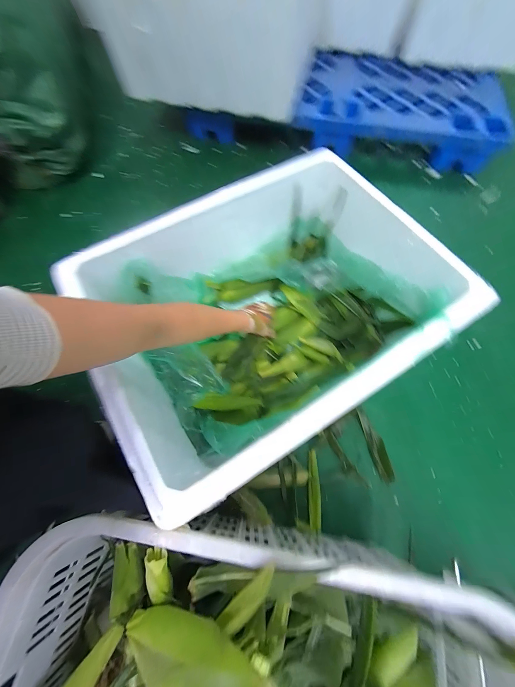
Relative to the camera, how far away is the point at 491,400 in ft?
2.303

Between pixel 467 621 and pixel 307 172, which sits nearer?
pixel 467 621

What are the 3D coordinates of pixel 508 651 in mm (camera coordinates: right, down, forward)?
(273, 336, 269)

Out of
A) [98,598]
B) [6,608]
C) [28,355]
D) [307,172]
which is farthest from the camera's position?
[307,172]

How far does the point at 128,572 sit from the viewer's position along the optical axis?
33.0 cm

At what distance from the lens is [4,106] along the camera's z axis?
0.663m

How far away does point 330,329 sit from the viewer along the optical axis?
2.040 ft

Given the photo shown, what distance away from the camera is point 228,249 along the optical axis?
0.554m

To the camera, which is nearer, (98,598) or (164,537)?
(164,537)

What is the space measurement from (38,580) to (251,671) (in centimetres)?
26.4

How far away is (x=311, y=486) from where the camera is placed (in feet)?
1.847

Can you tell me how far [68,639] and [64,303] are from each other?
485mm

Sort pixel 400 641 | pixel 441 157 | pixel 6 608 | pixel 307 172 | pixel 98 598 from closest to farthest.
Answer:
pixel 6 608, pixel 400 641, pixel 98 598, pixel 307 172, pixel 441 157

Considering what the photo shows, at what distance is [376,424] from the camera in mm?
664

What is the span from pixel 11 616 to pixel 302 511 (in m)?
0.460

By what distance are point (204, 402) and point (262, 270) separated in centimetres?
31.3

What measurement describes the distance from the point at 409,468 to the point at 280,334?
44.8cm

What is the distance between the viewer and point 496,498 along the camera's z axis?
596 mm

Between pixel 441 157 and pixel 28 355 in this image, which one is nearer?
pixel 28 355

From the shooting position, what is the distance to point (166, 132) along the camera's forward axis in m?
1.012

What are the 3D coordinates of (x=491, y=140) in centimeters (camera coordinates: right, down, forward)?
(84.2, -72.7, 88.8)

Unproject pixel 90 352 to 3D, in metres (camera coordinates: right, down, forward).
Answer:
(-0.176, 0.010, 0.260)

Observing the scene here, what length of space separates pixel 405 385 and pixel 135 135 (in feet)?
4.577
